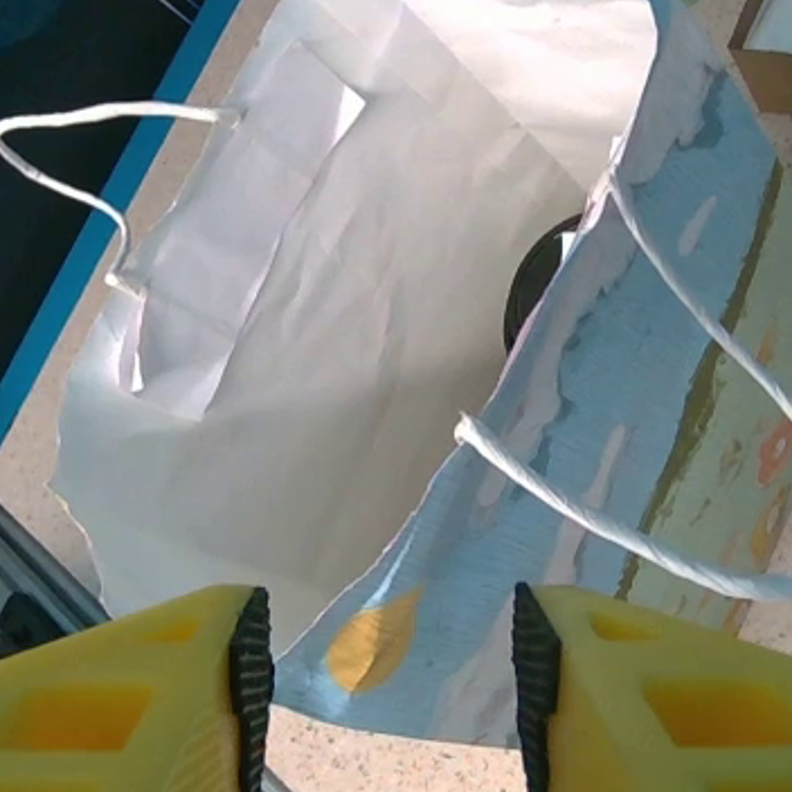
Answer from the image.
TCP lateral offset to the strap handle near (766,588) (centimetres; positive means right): 7
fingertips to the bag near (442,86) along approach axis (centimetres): 27
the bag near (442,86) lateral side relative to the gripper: right
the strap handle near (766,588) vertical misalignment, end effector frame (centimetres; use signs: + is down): 5
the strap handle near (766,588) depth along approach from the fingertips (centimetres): 6
